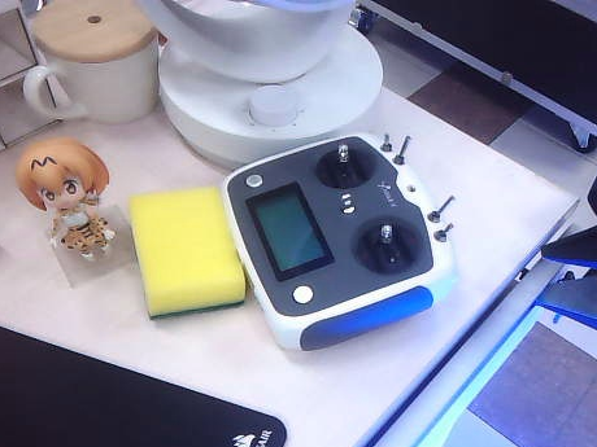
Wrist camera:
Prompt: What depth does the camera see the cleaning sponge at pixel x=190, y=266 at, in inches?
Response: The camera sees the cleaning sponge at pixel x=190, y=266 at a depth of 17.0 inches.

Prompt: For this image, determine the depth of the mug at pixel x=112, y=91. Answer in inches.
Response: The camera sees the mug at pixel x=112, y=91 at a depth of 20.7 inches.

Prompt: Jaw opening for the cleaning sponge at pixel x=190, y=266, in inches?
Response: A grasp on the cleaning sponge at pixel x=190, y=266 requires a jaw opening of about 2.7 inches.

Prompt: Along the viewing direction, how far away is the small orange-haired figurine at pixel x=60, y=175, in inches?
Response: Measured from the camera, the small orange-haired figurine at pixel x=60, y=175 is 15.7 inches away.

